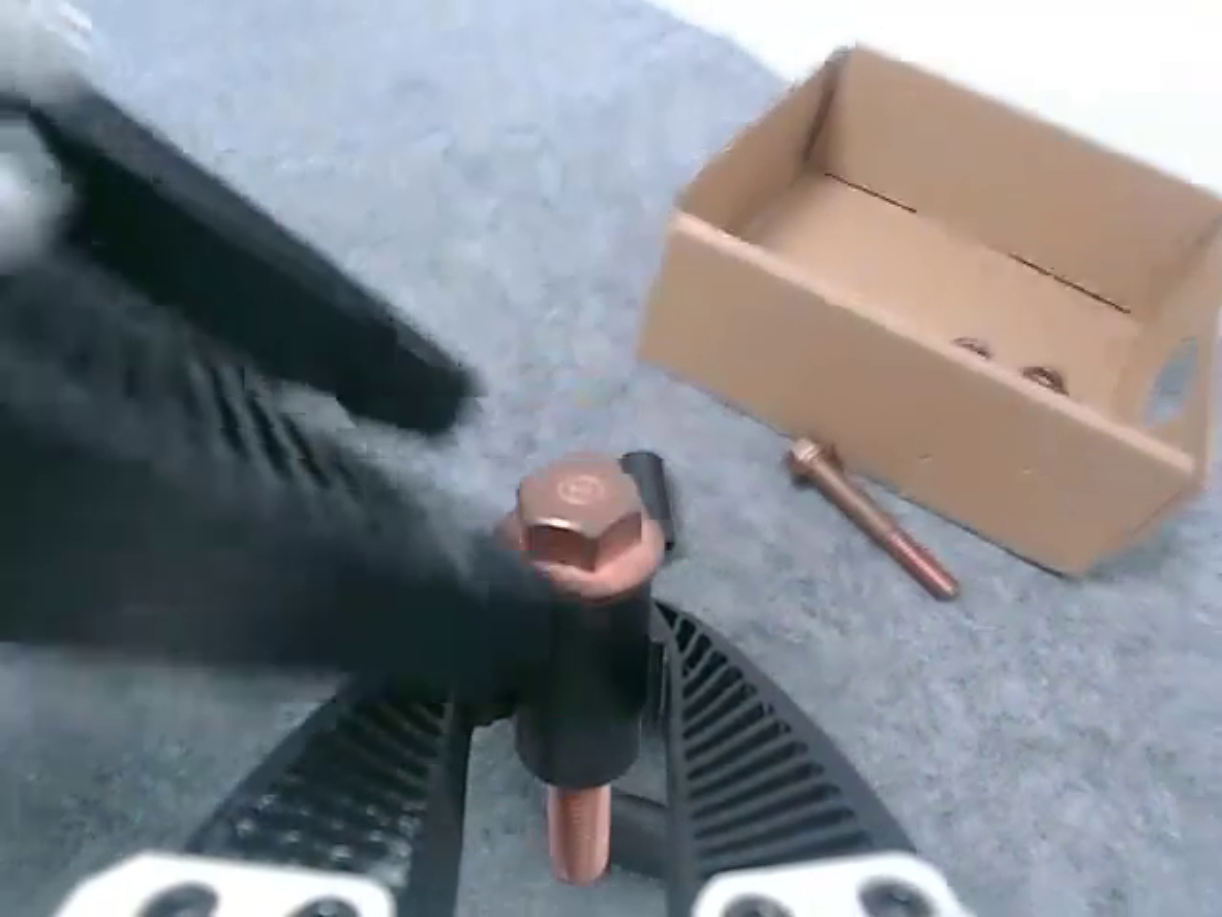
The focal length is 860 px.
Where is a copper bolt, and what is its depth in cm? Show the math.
Position in the image: (812, 463)
Edge pixels: (792, 444), (959, 588)
Size in the image = √((959 - 792)² + (588 - 444)²) = 221 px
Real size ≈ 7.5 cm
Depth = focal length × real size / size in the image = 860 × 7.5 / 221 = 29.2 cm
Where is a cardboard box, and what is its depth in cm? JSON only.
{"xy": [892, 218], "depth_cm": 43.4}
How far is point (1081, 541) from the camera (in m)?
0.30
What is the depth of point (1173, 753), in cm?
27.7
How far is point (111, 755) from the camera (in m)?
0.22
